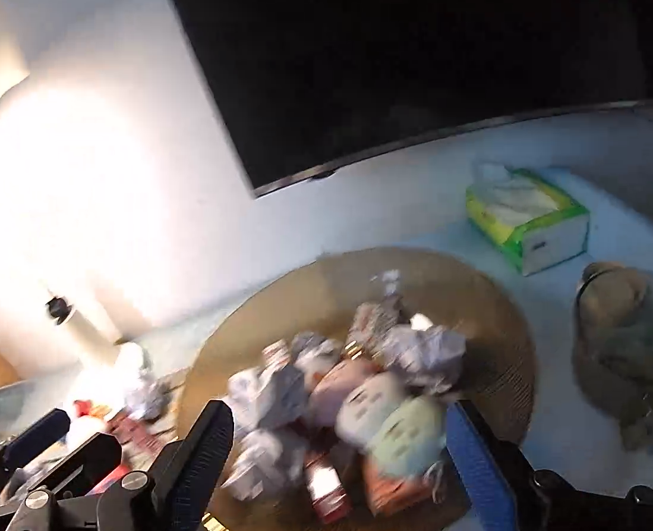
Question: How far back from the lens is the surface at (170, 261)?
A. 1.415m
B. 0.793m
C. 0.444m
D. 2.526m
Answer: C

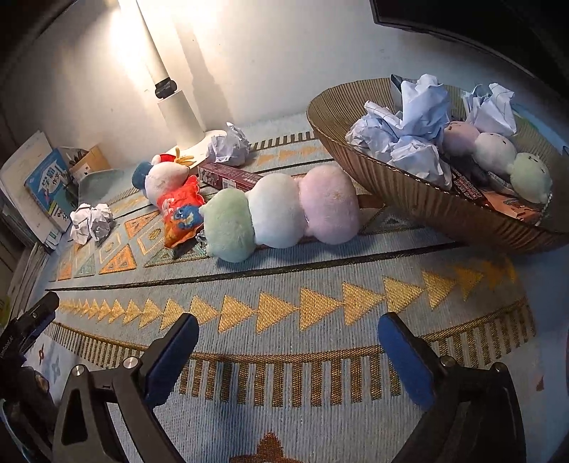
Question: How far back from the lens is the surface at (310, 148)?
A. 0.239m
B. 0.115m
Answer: A

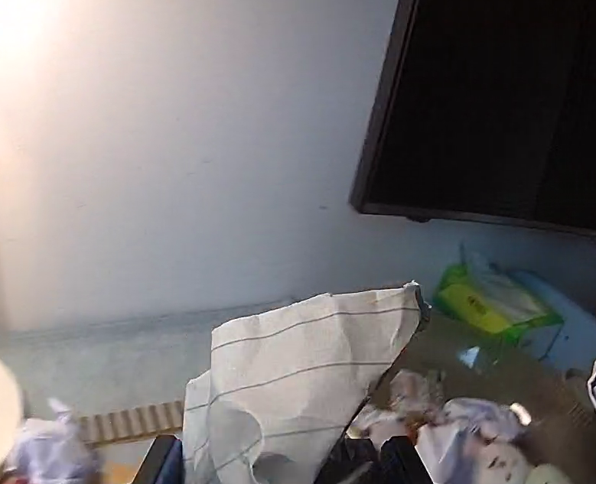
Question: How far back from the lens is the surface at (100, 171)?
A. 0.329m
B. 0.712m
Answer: A

